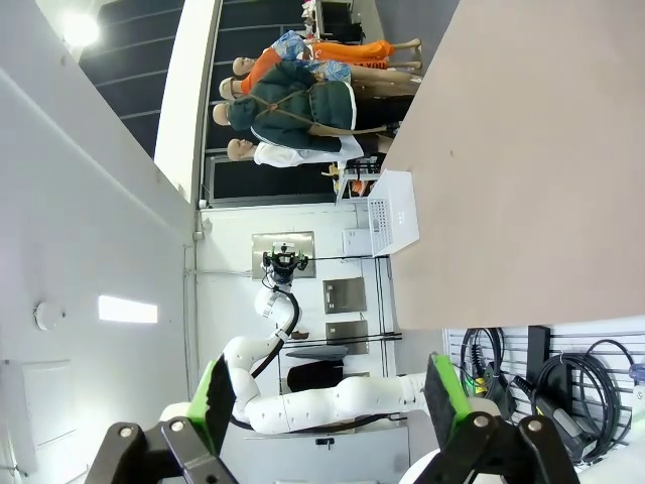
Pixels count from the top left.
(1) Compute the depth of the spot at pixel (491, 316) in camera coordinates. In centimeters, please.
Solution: 60 centimeters
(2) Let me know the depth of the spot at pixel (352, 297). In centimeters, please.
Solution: 417 centimeters
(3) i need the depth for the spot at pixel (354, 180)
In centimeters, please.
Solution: 353 centimeters
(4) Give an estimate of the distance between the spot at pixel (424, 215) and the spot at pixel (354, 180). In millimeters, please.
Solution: 2697 millimeters
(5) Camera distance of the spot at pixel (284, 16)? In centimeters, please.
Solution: 517 centimeters
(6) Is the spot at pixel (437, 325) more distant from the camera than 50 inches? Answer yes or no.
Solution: No
